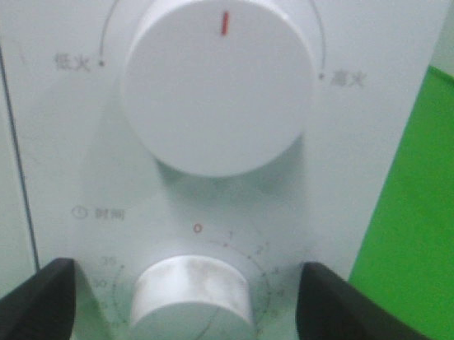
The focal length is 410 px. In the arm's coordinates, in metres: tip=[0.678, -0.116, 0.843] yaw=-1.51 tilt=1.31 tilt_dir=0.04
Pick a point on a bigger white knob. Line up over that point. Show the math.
Bigger white knob: pixel (219, 81)
Where the gripper would land: (191, 289)
Offset right in the image ≈ 0.000 m
Offset up in the image ≈ -0.005 m, ignoring height (the point only appears above the landing spot because of the viewpoint)
Image right, in the arm's axes = (cos(yaw), sin(yaw)) = (cos(-1.51), sin(-1.51)) = (0.061, -0.998)
Image up, in the arm's axes = (-sin(yaw), cos(yaw)) = (0.998, 0.061)
Move = offset right * image right + offset up * image up = 0.000 * (0.061, -0.998) + (-0.005) * (0.998, 0.061) = (-0.005, 0.000) m
Goal = tip + move = (0.678, -0.116) + (-0.005, 0.000) = (0.673, -0.116) m
Length of the move = sqrt((-0.005)^2 + 0.000^2) = 0.005 m
Lined up before moving (within 0.02 m)? 0.005 < 0.02, so yes
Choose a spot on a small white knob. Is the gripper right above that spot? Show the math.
Small white knob: pixel (190, 317)
Where the gripper would land: (191, 289)
Offset right in the image ≈ -0.001 m
Offset up in the image ≈ -0.011 m
Image right, in the arm's axes = (cos(yaw), sin(yaw)) = (cos(-1.51), sin(-1.51)) = (0.061, -0.998)
Image up, in the arm's axes = (-sin(yaw), cos(yaw)) = (0.998, 0.061)
Move = offset right * image right + offset up * image up = -0.001 * (0.061, -0.998) + (-0.011) * (0.998, 0.061) = (-0.011, 0.000) m
Goal = tip + move = (0.678, -0.116) + (-0.011, 0.000) = (0.667, -0.116) m
Length of the move = sqrt((-0.011)^2 + 0.000^2) = 0.011 m
Lined up (within 0.02 m)? 0.011 < 0.02, so yes
